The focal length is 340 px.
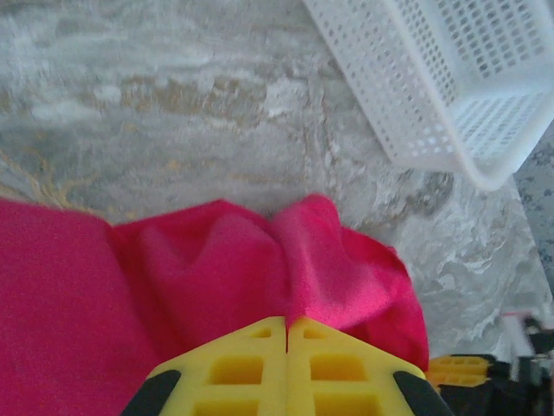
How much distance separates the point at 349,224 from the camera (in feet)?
1.104

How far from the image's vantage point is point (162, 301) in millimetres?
215

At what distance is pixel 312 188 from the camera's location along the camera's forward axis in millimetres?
318

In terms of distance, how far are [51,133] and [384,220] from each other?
0.996ft

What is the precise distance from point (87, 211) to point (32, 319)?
0.231ft

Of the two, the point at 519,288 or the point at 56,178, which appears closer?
the point at 56,178

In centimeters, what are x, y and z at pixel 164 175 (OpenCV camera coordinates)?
(-8.6, -2.4, 25.0)

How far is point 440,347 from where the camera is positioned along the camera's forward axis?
15.30 inches

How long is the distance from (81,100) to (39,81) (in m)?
0.025

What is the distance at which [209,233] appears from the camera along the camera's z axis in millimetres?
243

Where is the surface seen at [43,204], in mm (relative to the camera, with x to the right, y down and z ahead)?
(-149, -3, 211)

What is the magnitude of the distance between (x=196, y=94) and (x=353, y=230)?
19.0cm

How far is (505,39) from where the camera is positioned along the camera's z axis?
1.322 ft

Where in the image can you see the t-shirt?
(216,269)

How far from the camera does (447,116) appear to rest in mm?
259

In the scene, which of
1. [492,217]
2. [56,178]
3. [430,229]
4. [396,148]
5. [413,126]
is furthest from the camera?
[492,217]

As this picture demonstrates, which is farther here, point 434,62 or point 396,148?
point 434,62

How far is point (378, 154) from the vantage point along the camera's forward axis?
368 millimetres
